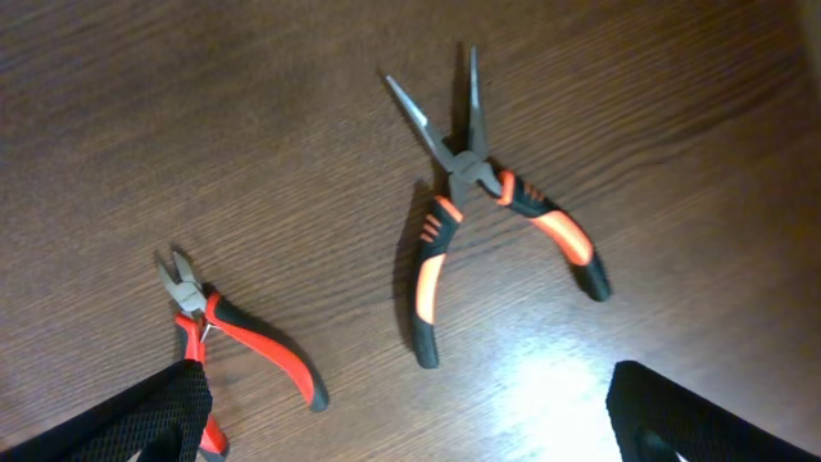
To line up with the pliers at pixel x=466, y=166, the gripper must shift right.
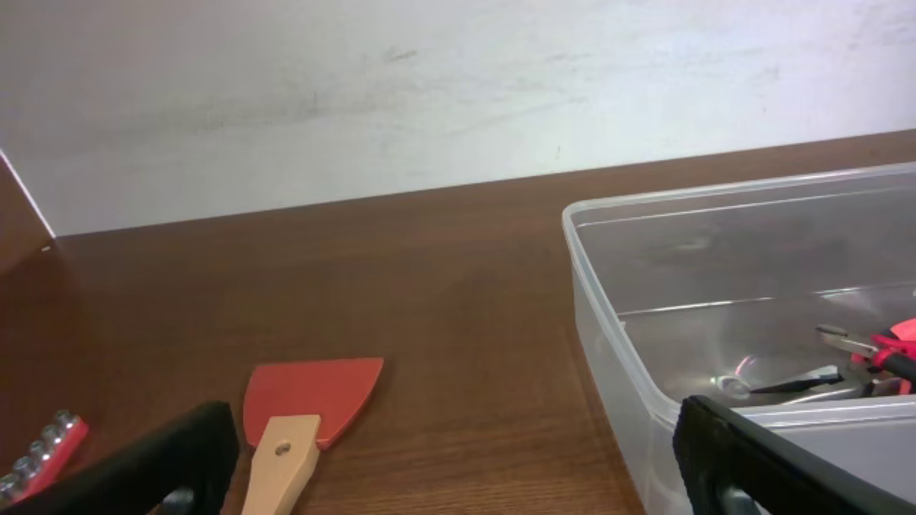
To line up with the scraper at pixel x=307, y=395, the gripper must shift left.
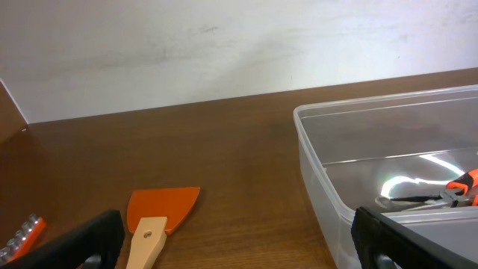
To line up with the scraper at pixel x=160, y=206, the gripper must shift left.
